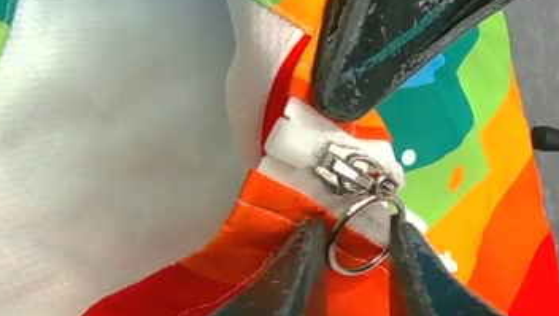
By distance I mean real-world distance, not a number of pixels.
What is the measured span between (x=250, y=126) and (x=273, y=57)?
0.017m

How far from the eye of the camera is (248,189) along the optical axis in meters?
0.140

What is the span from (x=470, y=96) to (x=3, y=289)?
0.252 m

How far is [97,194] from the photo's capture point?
19.6 cm

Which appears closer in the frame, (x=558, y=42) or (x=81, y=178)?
(x=81, y=178)

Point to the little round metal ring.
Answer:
(362, 238)

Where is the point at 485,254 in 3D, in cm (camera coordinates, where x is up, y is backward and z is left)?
(-5.2, -35.8, -11.1)

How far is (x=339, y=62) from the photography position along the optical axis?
131mm

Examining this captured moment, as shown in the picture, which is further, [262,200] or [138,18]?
[138,18]

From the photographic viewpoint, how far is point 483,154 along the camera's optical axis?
1.168 feet

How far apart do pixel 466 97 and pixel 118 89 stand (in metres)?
0.199

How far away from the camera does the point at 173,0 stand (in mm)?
230

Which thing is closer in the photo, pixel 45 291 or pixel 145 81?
pixel 45 291

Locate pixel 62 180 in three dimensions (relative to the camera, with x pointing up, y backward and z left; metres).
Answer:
(-0.006, -0.190, 0.056)

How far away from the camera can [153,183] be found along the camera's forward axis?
211 mm

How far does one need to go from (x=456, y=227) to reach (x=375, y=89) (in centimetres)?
21.5

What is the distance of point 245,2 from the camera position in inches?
5.32

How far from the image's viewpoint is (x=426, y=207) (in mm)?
315
